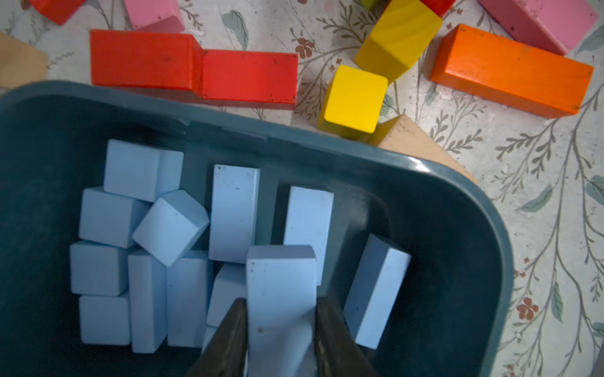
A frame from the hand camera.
[INFO] depth at the surface at 220,88: 12.7 centimetres
[INFO] the surface at 364,80 distance to camera: 11.5 centimetres
[INFO] distance camera to the surface at 348,296: 15.3 centimetres
[INFO] the surface at 389,290 camera depth: 13.0 centimetres
